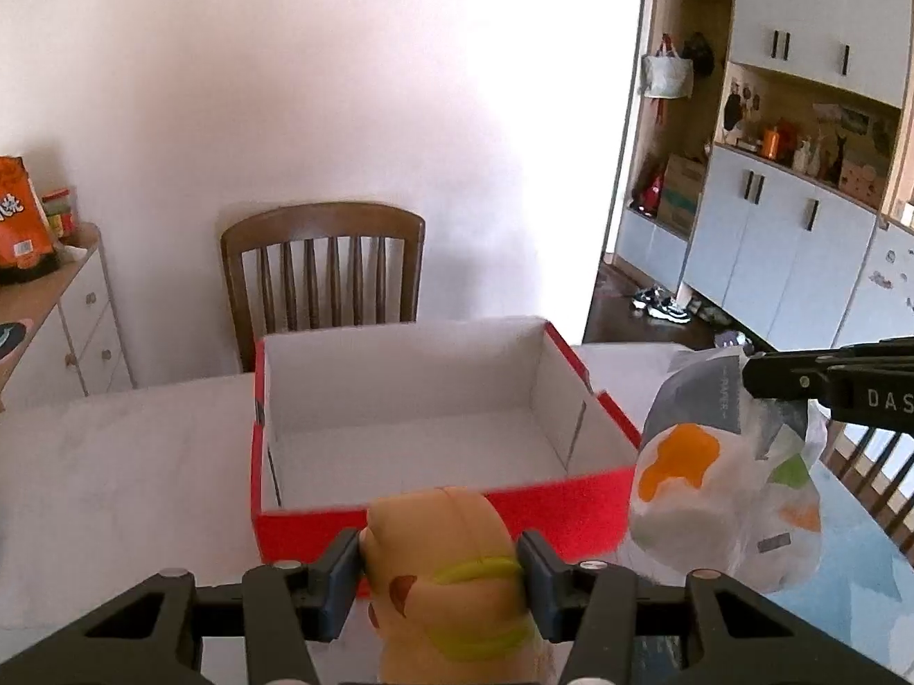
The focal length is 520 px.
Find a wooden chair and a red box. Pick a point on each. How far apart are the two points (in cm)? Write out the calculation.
Wooden chair: pixel (323, 220), depth ≈ 106.2 cm
Red box: pixel (572, 513), depth ≈ 35.2 cm
Offset across the image ≈ 60.7 cm
Depth offset = 106.2 − 35.2 = 71.0 cm
Total distance = √(offset across the image² + depth offset²) = √(60.7² + 71.0²) = 93.4 cm
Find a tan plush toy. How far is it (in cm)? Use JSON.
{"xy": [445, 564], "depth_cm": 11.7}
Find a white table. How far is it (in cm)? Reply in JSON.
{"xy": [99, 454], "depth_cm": 45.1}
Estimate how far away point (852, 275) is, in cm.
151.3
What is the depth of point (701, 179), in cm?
219.9
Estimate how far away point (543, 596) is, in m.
0.103
